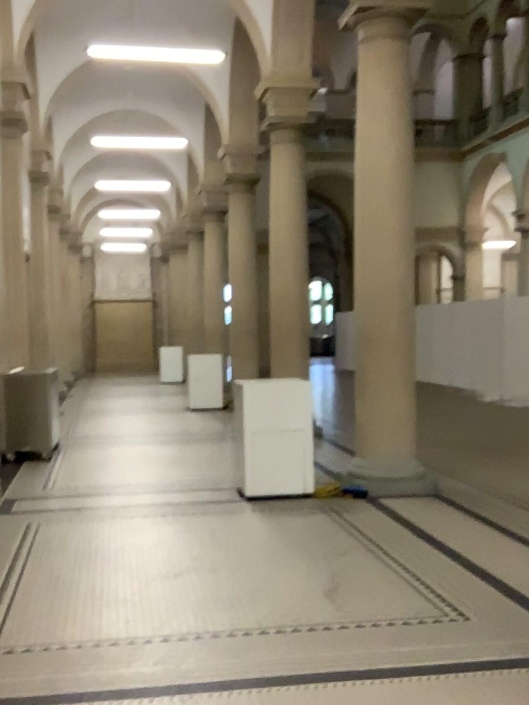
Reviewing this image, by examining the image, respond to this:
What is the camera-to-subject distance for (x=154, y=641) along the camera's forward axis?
165 inches

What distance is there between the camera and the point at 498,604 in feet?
15.1

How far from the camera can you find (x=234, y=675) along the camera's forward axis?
3.78 metres

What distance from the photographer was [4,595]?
4.84m

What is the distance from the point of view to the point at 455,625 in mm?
4324

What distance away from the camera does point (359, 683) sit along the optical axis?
366 cm
